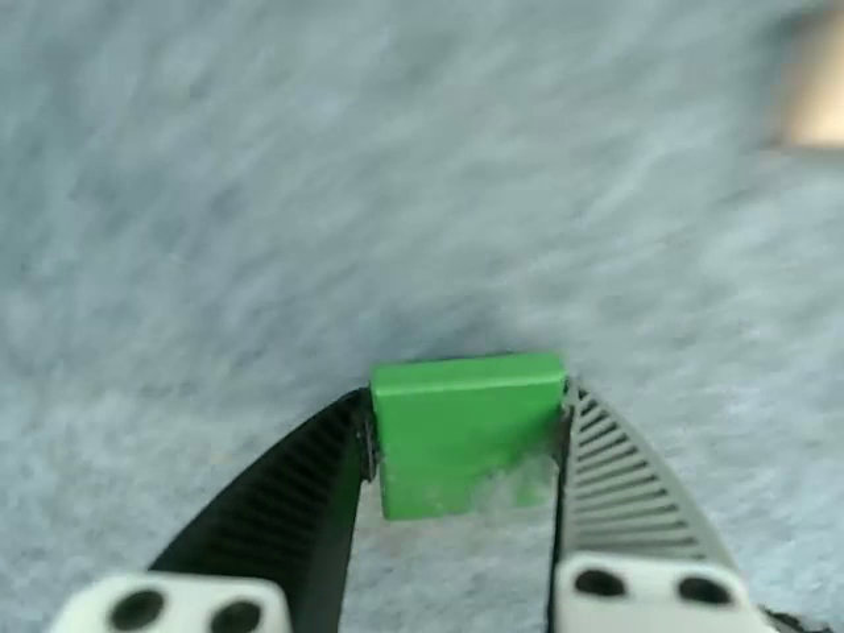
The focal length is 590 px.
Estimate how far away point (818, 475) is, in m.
0.16
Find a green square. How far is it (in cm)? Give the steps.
Pixel: (458, 421)
Endpoints: (380, 443), (551, 429)
Size in the image = sqrt((551 - 380)**2 + (443 - 429)**2) = 172 px
Real size ~ 3.4 cm
Depth = focal length * real size / size in the image = 590 * 3.4 / 172 = 11.7 cm
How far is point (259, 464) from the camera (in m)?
0.10
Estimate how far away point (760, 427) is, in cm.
14.5
